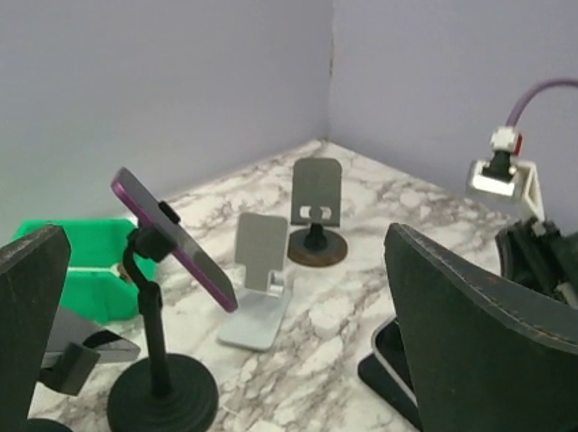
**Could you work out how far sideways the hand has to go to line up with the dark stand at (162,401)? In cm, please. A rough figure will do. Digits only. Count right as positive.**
-8

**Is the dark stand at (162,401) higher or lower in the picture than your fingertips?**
lower

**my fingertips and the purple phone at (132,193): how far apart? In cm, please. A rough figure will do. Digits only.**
28

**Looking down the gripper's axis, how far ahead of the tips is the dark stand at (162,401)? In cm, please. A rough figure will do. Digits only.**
8

